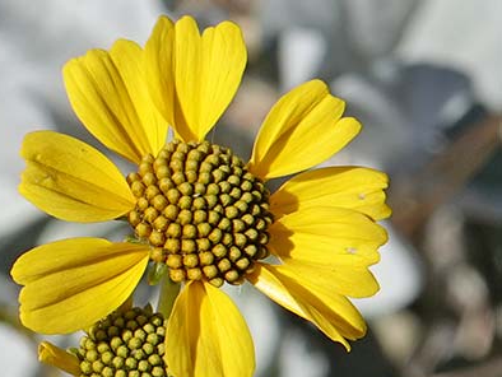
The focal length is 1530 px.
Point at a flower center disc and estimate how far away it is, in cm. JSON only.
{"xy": [200, 212], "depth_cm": 12.6}
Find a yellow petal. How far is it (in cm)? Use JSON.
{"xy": [75, 282], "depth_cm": 11.9}
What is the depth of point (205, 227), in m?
0.125
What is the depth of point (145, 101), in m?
0.128
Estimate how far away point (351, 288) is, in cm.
12.2
